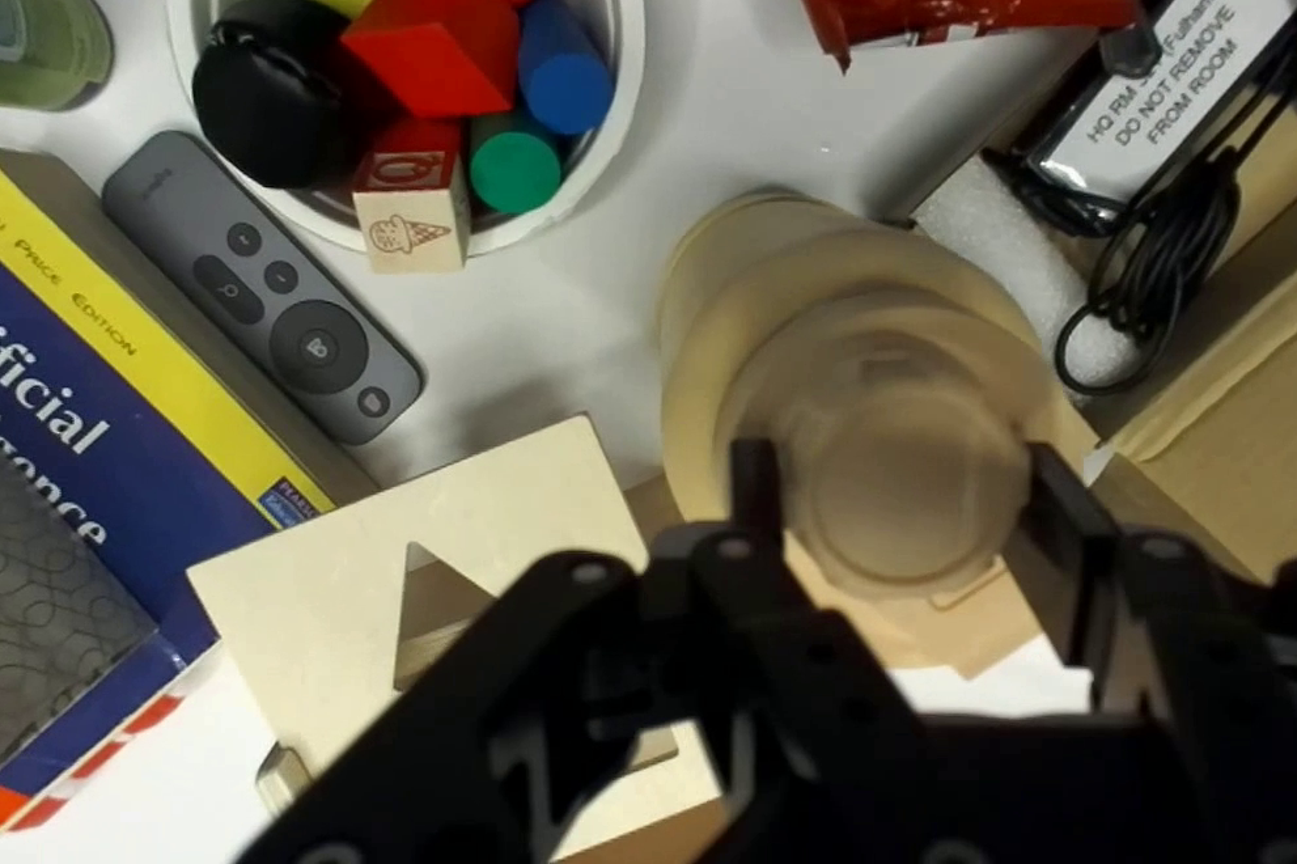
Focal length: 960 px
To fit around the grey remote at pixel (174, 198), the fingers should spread 0.046 meters.
